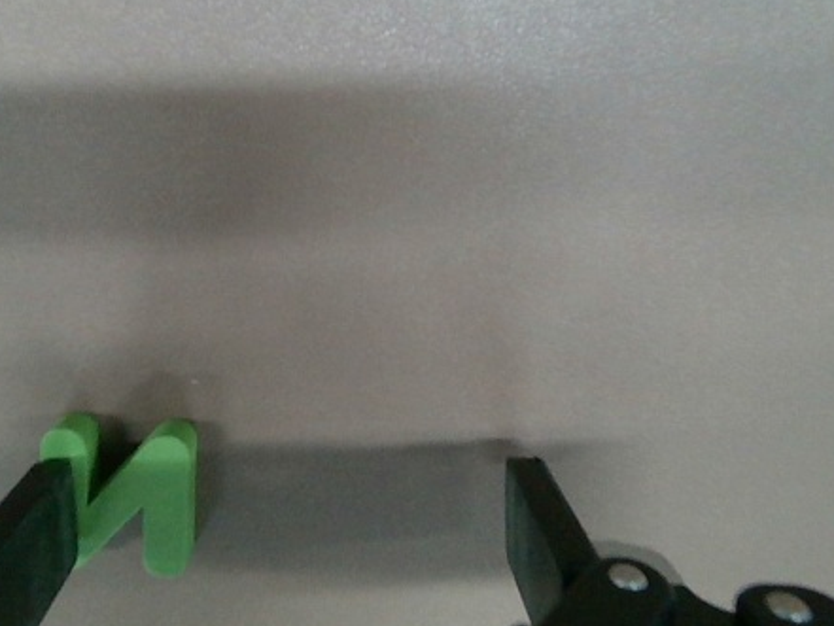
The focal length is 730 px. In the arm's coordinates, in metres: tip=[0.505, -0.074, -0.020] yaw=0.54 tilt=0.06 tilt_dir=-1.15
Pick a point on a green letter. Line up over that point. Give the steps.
Green letter: pixel (125, 490)
Spot straight below the gripper: (292, 473)
Error right in the picture: about -0.031 m
Error up in the picture: about 0.008 m (as if seen from straight overhead; perspective puts the point's pixel below the landing spot)
Picture right, in the arm's axes = (cos(yaw), sin(yaw)) = (cos(0.54), sin(0.54)) = (0.858, 0.514)
Picture up, in the arm's axes = (-sin(yaw), cos(yaw)) = (-0.514, 0.858)
Move = error right * picture right + error up * picture up = -0.031 * (0.858, 0.514) + 0.008 * (-0.514, 0.858) = (-0.031, -0.009) m
Target = tip + move = (0.505, -0.074) + (-0.031, -0.009) = (0.474, -0.083) m
Distance to move = sqrt((-0.031)^2 + (-0.009)^2) = 0.032 m
Lined up before moving (within 0.02 m)? 0.032 >= 0.02, so no
